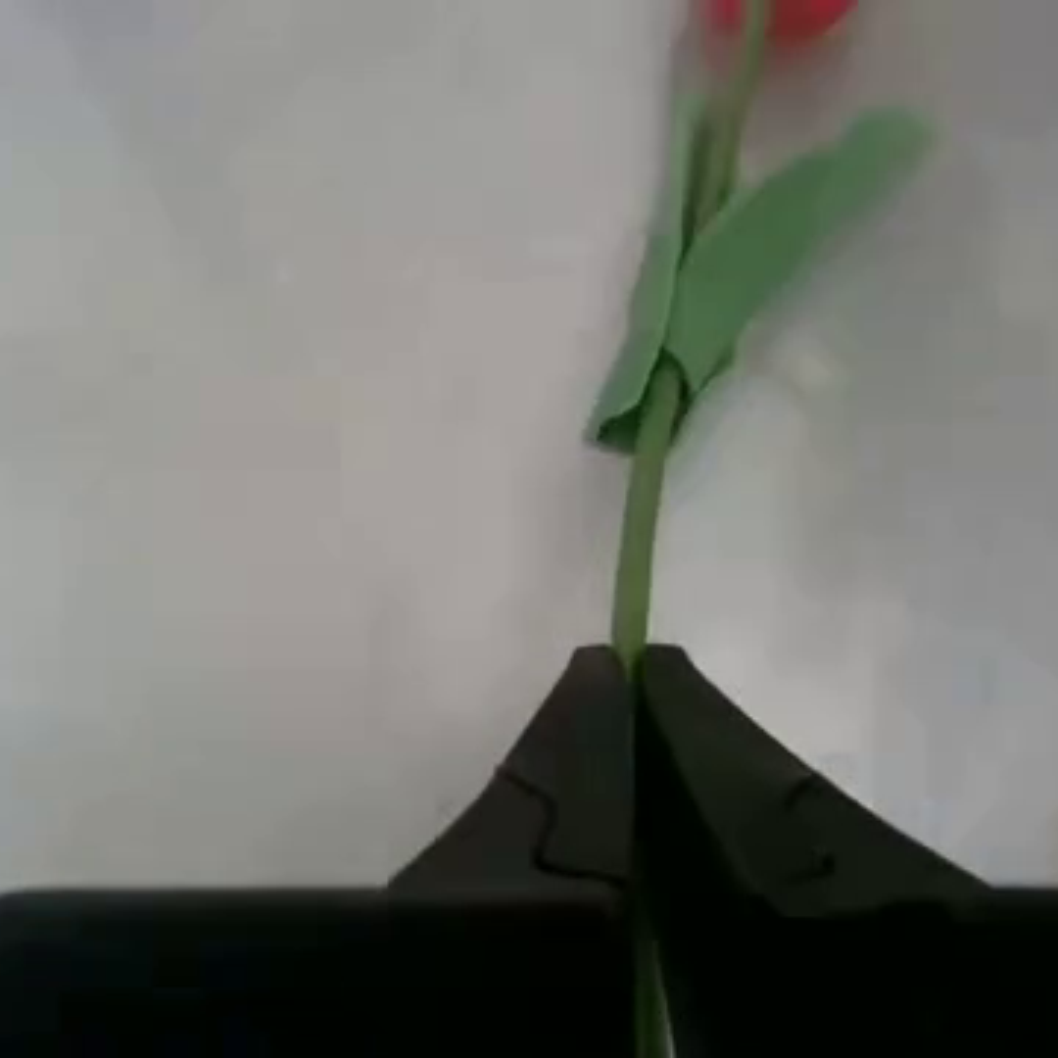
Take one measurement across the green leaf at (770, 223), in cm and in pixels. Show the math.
Real span ~ 1.6 cm
Endpoints: (741, 195), (809, 261)
Apparent span = sqrt((809 - 741)**2 + (261 - 195)**2) = 95 px
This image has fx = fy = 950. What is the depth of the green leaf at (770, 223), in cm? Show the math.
Distance from the camera = focal length * real span / apparent span = 950 * 1.6 / 95 = 16.0 cm
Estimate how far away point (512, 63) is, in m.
0.177
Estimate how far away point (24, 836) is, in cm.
13.1
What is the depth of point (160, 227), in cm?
16.5
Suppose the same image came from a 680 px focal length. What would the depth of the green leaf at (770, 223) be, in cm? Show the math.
Distance from the camera = focal length * real span / apparent span = 680 * 1.6 / 95 = 11.5 cm
